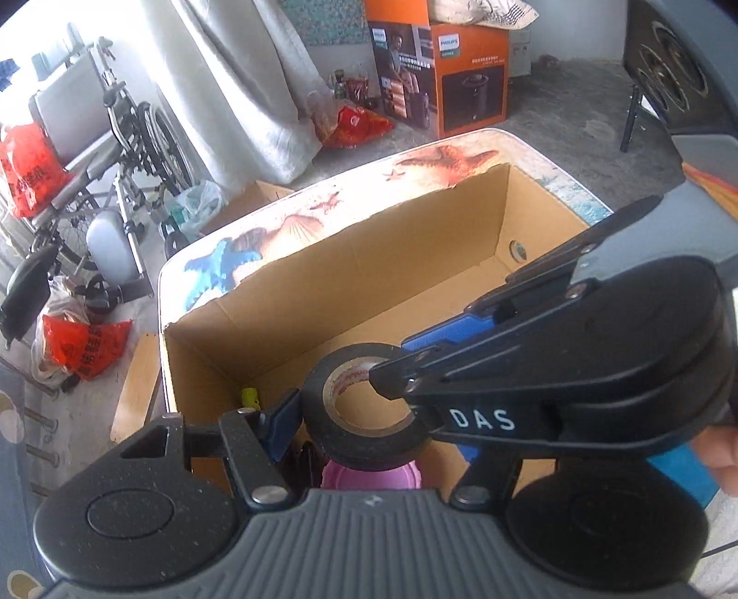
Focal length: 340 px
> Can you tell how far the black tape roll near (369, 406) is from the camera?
284 mm
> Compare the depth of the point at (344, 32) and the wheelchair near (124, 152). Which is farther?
the point at (344, 32)
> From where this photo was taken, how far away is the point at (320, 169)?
1306 mm
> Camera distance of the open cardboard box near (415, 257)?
297 mm
